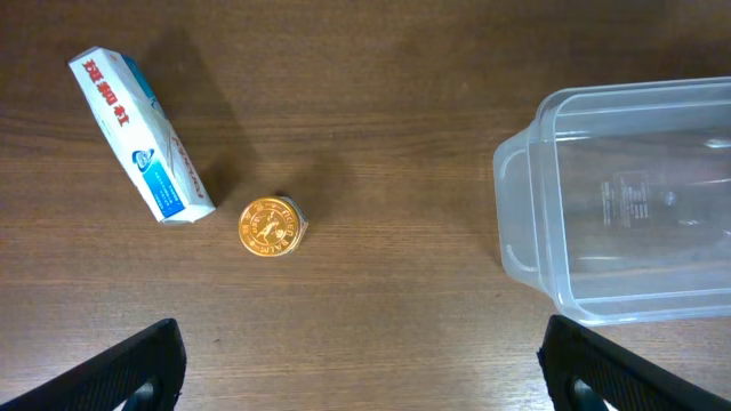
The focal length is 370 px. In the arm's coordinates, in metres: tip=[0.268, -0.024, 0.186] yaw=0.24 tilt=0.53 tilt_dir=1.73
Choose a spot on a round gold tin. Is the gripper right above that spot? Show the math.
Round gold tin: at (272, 224)
Spot straight below the gripper: (353, 266)
Gap right in the image ≈ -0.053 m
Gap up in the image ≈ 0.032 m
Image right, in the arm's axes = (cos(yaw), sin(yaw)) = (cos(0.24), sin(0.24)) = (0.971, 0.238)
Image up, in the arm's axes = (-sin(yaw), cos(yaw)) = (-0.238, 0.971)
Move = gap right × image right + gap up × image up = -0.053 × (0.971, 0.238) + 0.032 × (-0.238, 0.971) = (-0.059, 0.018) m
New position = tip + move = (0.268, -0.024) + (-0.059, 0.018) = (0.209, -0.006) m
Distance to move = √((-0.059)² + 0.018²) = 0.062 m
Lined up (within 0.02 m)? 0.062 ≥ 0.02, so no
